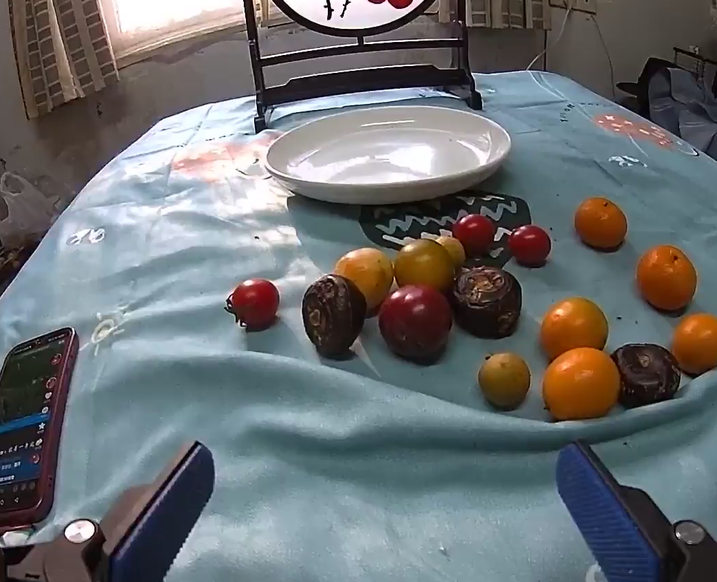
the point at [429, 384] vs the point at [575, 394] closest: point at [575, 394]
the point at [237, 167] range from camera (inches): 18.6
depth to the point at [645, 361] (inches): 7.1
the point at [137, 371] observed depth (inches): 9.2
